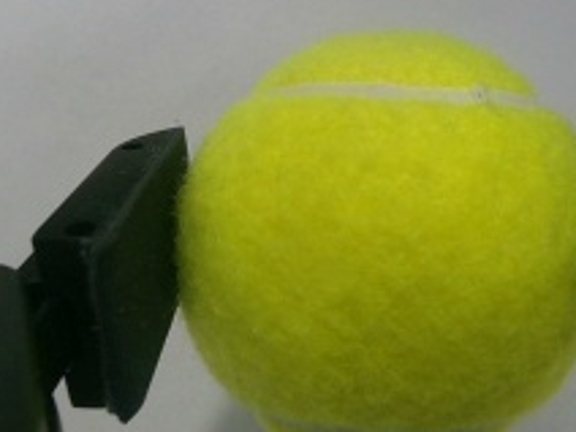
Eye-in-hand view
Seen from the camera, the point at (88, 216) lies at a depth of 0.079 m.
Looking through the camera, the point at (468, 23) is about 0.214 m away.
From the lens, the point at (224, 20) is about 0.210 m away.
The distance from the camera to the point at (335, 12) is 0.213 m.
